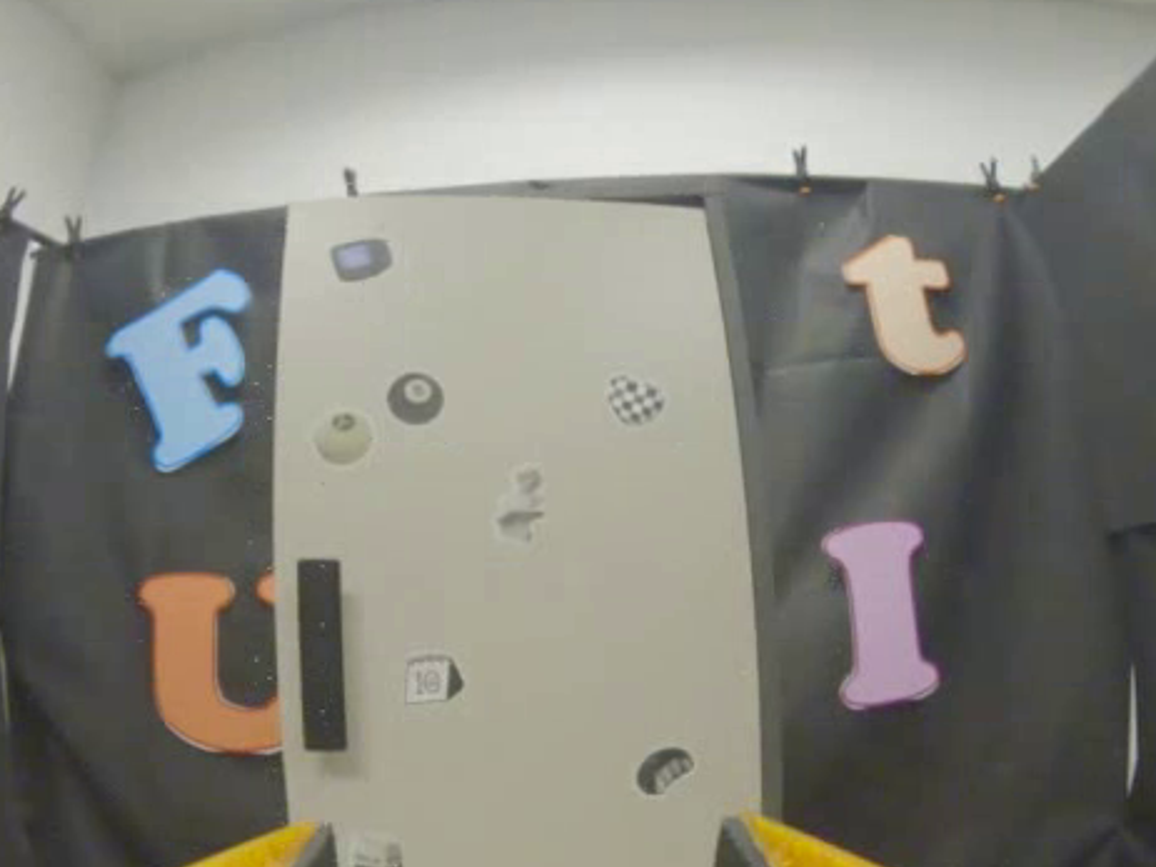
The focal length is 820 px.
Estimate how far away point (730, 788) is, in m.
0.622
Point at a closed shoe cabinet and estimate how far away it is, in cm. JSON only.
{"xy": [520, 600], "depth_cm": 63.0}
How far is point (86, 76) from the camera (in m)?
2.216
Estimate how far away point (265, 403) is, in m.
1.318
